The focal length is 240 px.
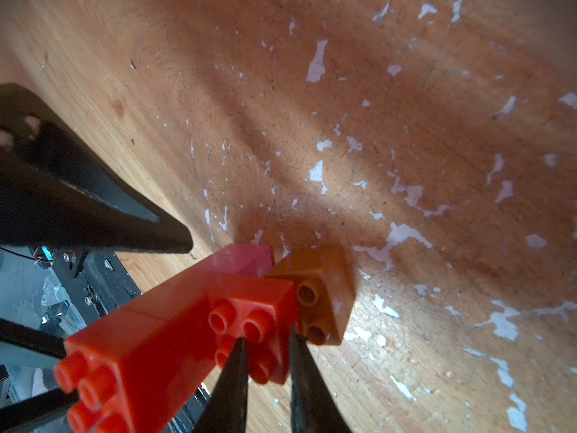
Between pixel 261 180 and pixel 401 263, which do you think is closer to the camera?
pixel 401 263

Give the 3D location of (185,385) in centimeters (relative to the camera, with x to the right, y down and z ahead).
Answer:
(-4.0, 6.1, 9.2)

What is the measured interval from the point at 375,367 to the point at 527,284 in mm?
75

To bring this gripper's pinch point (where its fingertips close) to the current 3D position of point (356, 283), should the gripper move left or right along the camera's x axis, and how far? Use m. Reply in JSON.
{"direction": "right", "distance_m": 0.042}

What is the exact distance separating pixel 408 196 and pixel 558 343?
80mm

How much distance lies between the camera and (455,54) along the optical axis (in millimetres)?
104

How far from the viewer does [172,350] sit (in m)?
0.089

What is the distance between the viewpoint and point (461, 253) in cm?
11.7

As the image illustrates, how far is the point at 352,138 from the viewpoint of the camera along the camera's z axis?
4.91 inches

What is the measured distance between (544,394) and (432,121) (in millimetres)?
119

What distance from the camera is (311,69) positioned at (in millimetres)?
127

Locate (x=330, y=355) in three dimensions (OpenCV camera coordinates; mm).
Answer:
(23, 72, 138)

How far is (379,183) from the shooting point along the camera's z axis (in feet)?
0.404

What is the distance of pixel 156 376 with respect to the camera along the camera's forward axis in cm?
8.3

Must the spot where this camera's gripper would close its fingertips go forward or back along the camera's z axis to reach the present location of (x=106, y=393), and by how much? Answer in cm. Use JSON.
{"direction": "back", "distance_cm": 2.2}

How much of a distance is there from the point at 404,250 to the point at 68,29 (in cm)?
33.1

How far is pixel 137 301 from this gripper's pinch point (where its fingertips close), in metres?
0.063

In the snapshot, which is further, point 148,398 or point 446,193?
point 446,193

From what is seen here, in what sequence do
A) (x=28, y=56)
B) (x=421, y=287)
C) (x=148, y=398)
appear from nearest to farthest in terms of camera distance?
(x=148, y=398)
(x=421, y=287)
(x=28, y=56)

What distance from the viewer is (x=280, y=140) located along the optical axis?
14.0cm

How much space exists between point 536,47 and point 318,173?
0.301 ft

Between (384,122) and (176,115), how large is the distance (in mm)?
139

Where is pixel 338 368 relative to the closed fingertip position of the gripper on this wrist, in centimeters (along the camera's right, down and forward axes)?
(3.4, 2.8, 4.1)

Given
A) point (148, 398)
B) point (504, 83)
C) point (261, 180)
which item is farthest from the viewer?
point (261, 180)

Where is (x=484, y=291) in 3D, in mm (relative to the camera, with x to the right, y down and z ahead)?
(87, 31, 116)

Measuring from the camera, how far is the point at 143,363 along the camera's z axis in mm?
80

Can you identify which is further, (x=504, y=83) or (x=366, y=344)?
(x=366, y=344)
